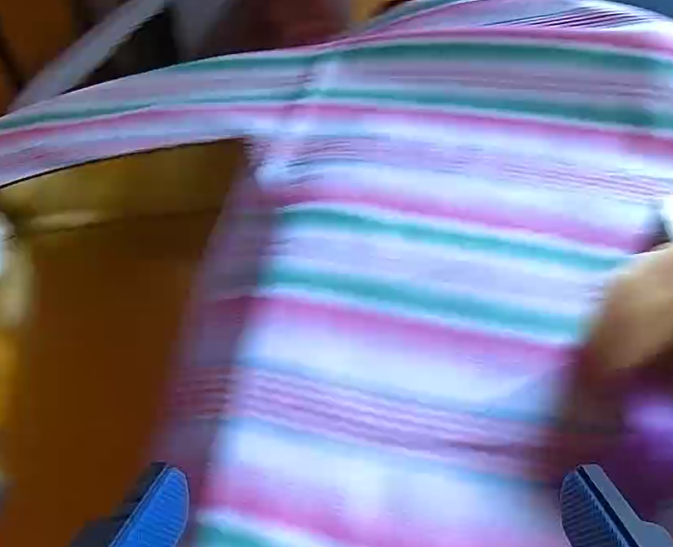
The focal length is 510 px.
Q: Estimate depth: the tray at (110, 325). Reply in plain English.
A: It's about 27.4 centimeters away.
Q: Can you estimate how far the tray at (110, 325) is from the purple wrapper at (668, 437)? Reply in plain English.
A: Roughly 28.2 centimeters.
Q: What's the depth to the surface at (214, 347)? Reply in plain English.
A: Roughly 19.8 centimeters.
Q: How far is the surface at (413, 80) away from the surface at (214, 347)? Reply in plain English.
A: Roughly 26.8 centimeters in a straight line.
Q: What distance separates the surface at (357, 134) from the surface at (101, 199)? Reply in plain English.
A: Straight line: 18.1 centimeters.
Q: the surface at (413, 80) further than 27 centimeters from cam
Answer yes or no.
A: yes
